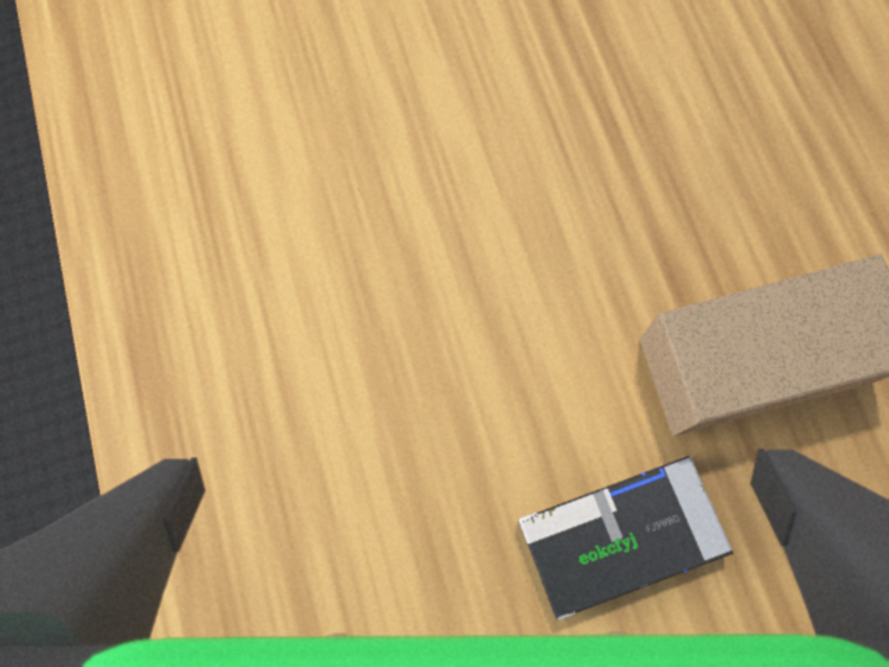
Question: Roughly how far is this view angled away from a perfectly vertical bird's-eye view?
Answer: ~15 degrees

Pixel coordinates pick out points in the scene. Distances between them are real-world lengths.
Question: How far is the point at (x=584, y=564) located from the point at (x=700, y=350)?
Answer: ~74 mm

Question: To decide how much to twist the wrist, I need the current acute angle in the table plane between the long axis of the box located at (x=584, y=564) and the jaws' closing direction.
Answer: ~19 degrees

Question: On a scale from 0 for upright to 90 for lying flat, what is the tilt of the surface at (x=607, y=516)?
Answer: ~90 degrees

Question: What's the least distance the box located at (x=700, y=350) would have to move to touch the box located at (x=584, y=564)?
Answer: ~7 mm

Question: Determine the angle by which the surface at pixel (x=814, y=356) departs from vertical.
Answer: ~90 degrees

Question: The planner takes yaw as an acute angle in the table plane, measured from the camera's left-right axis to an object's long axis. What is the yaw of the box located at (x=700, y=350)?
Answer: ~14 degrees

